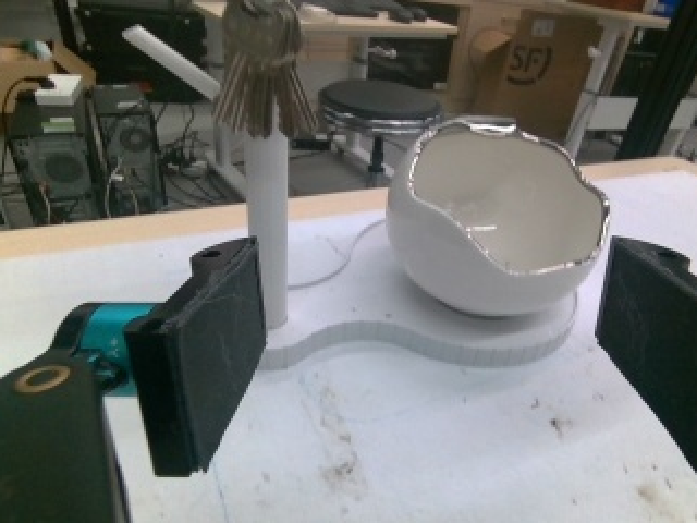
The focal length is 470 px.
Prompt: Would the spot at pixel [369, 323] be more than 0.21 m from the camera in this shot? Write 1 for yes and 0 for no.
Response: 1

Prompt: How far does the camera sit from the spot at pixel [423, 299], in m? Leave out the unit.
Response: 0.309

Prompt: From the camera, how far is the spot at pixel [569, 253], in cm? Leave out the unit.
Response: 29.5

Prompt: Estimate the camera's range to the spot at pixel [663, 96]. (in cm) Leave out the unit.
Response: 122.5

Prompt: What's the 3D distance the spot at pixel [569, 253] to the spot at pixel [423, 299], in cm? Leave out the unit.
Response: 9.9

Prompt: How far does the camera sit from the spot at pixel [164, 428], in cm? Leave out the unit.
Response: 7.2

